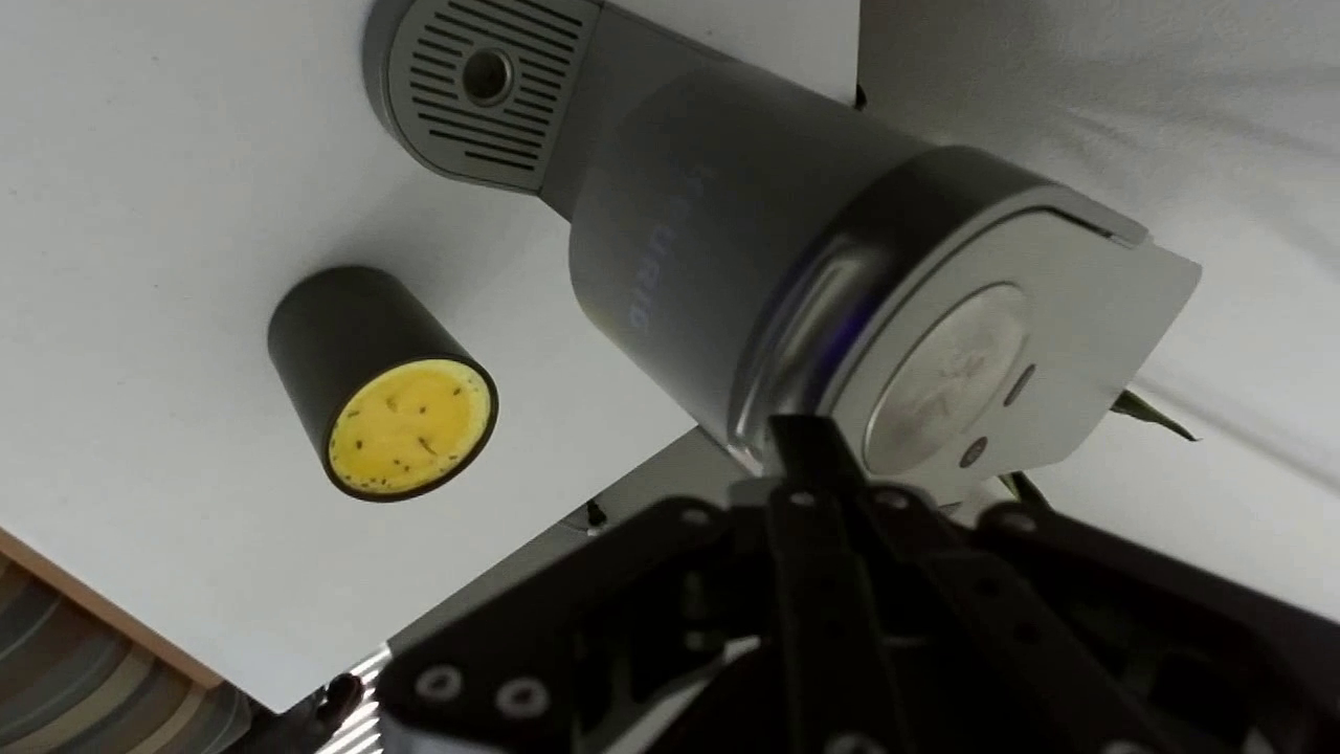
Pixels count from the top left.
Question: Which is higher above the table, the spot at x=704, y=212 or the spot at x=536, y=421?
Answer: The spot at x=704, y=212.

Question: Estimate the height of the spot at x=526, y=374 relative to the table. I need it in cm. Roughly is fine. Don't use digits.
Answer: Zero centimetres.

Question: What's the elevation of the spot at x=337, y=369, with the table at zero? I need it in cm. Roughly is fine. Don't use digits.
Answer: Eight centimetres.

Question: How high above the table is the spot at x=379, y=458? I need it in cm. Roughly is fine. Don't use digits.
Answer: Ten centimetres.

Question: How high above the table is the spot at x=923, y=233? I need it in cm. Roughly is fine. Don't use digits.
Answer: Thirty-one centimetres.

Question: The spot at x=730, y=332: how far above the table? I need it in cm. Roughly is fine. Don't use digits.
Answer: Twenty-eight centimetres.

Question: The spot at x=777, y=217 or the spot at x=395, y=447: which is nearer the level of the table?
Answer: The spot at x=395, y=447.

